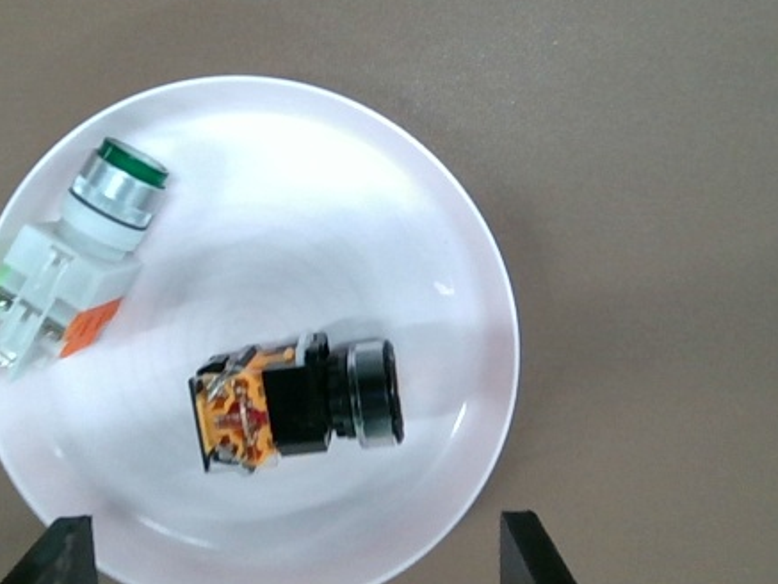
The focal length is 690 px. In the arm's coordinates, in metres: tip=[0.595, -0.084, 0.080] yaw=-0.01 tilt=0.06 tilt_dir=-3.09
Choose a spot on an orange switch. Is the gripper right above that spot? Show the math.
Orange switch: at (296, 405)
Where the gripper would land: (316, 440)
Offset right in the picture ≈ -0.006 m
Offset up in the picture ≈ 0.012 m
Picture right, in the arm's axes = (cos(yaw), sin(yaw)) = (cos(-0.01), sin(-0.01)) = (1.000, -0.010)
Picture up, in the arm's axes = (-sin(yaw), cos(yaw)) = (0.010, 1.000)
Move = offset right × picture right + offset up × picture up = -0.006 × (1.000, -0.010) + 0.012 × (0.010, 1.000) = (-0.006, 0.012) m
Goal = tip + move = (0.595, -0.084) + (-0.006, 0.012) = (0.589, -0.072) m
Length of the move = √((-0.006)² + 0.012²) = 0.013 m
Lined up (within 0.02 m)? 0.013 < 0.02, so yes
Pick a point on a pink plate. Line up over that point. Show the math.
Pink plate: at (356, 202)
Where the gripper would land: (316, 440)
Offset right in the picture ≈ 0.013 m
Offset up in the picture ≈ 0.076 m
Picture right, in the arm's axes = (cos(yaw), sin(yaw)) = (cos(-0.01), sin(-0.01)) = (1.000, -0.010)
Picture up, in the arm's axes = (-sin(yaw), cos(yaw)) = (0.010, 1.000)
Move = offset right × picture right + offset up × picture up = 0.013 × (1.000, -0.010) + 0.076 × (0.010, 1.000) = (0.014, 0.076) m
Goal = tip + move = (0.595, -0.084) + (0.014, 0.076) = (0.609, -0.008) m
Length of the move = √(0.014² + 0.076²) = 0.077 m
Lined up before moving (within 0.02 m)? 0.077 ≥ 0.02, so no
